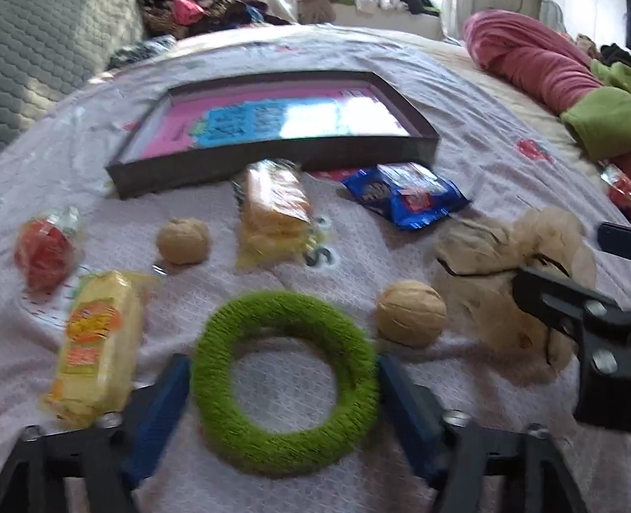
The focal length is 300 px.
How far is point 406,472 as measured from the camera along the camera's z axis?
90 mm

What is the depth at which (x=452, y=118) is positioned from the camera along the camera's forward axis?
34.3 centimetres

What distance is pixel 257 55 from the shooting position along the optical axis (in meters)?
0.571

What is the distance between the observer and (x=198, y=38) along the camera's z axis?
1.180 m

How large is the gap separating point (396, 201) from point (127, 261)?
7.03 inches

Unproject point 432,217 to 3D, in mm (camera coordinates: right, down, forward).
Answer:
(74, -25, 181)

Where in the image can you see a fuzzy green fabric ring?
(286,386)

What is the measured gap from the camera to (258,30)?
1.165 meters

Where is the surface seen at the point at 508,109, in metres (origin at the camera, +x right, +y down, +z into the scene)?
(0.354, -0.269, 0.419)

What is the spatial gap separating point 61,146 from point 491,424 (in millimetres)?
574

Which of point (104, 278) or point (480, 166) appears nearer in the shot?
point (104, 278)

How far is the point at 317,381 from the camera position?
0.118m

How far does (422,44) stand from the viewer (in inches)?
38.72

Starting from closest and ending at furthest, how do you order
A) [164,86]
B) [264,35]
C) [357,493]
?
[357,493] → [164,86] → [264,35]

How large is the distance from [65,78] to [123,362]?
1.054 meters

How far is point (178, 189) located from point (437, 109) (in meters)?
0.341

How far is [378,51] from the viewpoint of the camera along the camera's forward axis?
0.622m

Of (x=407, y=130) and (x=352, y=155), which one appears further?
(x=407, y=130)
